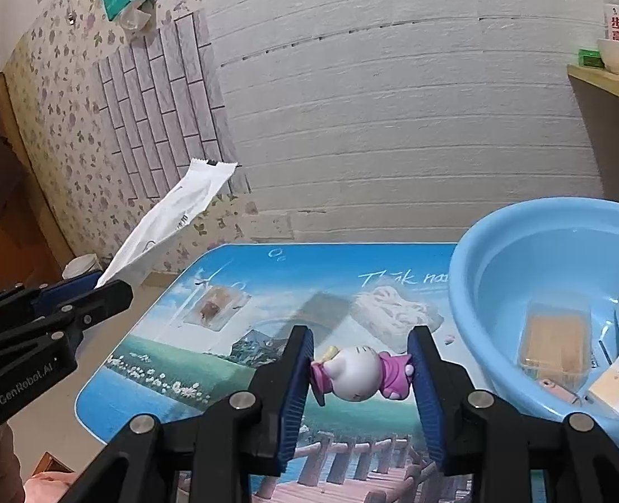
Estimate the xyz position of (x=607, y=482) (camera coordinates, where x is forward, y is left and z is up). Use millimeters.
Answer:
(37, -58, -49)

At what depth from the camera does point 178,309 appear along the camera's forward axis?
0.426 meters

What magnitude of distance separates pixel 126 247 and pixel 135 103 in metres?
1.095

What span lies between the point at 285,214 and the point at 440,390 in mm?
999

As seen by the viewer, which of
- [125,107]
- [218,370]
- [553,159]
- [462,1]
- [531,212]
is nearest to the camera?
[531,212]

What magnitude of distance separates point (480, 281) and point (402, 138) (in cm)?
63.4

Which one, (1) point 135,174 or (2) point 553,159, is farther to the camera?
(1) point 135,174

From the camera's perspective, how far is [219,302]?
42.0cm

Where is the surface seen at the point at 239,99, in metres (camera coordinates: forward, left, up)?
(0.886, 0.208, 0.423)

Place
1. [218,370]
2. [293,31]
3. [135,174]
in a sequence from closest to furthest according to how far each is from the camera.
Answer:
[218,370], [293,31], [135,174]

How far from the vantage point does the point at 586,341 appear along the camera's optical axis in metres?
0.213

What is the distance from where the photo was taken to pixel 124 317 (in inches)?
57.49

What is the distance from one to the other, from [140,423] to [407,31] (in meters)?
0.813

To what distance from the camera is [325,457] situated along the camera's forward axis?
0.218m

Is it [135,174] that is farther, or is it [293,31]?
[135,174]

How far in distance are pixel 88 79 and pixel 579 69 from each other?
1.592 metres

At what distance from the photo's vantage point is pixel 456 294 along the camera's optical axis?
0.640 feet

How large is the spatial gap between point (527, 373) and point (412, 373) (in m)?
0.179

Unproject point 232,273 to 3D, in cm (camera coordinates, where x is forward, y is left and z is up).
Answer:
(47.5, 11.0, -3.1)

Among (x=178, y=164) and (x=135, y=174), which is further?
(x=135, y=174)

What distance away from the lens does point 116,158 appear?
122.2 cm

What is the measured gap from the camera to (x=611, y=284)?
0.765 feet

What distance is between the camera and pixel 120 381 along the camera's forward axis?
0.331 meters
